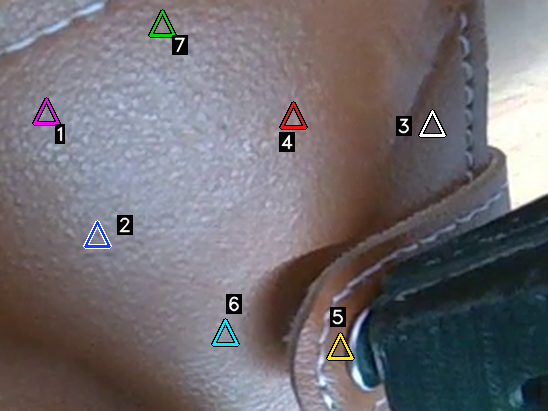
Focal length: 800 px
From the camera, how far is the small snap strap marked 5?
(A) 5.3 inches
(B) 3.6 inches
(B)
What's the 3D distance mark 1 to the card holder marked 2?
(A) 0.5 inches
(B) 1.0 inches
(A)
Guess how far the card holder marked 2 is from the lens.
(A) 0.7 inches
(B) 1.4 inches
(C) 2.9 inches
(C)
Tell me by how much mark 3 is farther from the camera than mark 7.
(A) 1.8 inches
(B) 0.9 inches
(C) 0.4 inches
(B)
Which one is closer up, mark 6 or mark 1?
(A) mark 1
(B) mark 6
(A)
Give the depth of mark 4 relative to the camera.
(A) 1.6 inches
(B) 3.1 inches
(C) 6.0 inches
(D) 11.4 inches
(B)
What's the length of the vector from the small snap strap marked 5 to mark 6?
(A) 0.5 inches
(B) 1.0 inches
(A)
